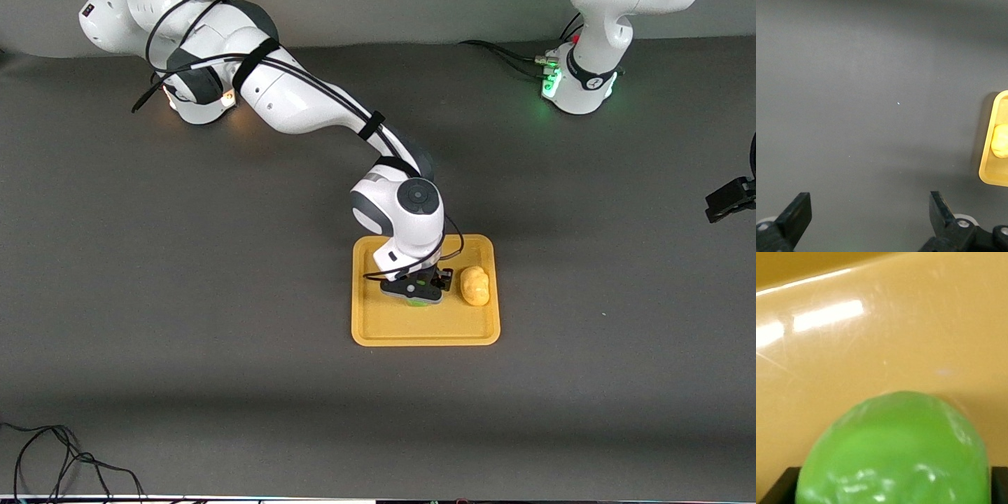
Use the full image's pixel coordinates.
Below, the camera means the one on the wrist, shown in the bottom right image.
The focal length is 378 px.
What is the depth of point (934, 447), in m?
0.123
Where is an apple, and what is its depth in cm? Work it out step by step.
Position in the image: (893, 473)
Edge pixels: (797, 488), (991, 488)
Size in the image = 991 - 797 = 194 px
True size ≈ 6.6 cm
Distance = focal length × true size / size in the image = 378 × 6.6 / 194 = 12.9 cm
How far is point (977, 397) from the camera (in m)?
0.181
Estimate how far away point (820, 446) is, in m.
0.130
